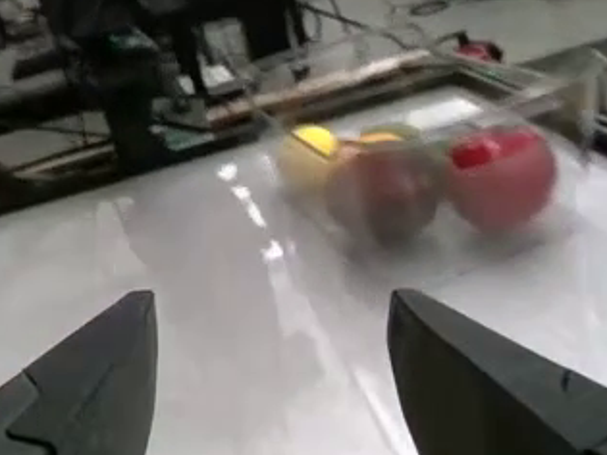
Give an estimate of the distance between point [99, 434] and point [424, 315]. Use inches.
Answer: 2.0
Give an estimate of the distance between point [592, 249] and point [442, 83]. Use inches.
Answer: 14.1
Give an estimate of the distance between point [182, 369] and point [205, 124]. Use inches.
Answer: 15.7
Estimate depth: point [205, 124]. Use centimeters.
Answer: 71.8
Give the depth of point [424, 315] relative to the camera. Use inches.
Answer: 3.8
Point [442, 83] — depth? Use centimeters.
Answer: 72.8
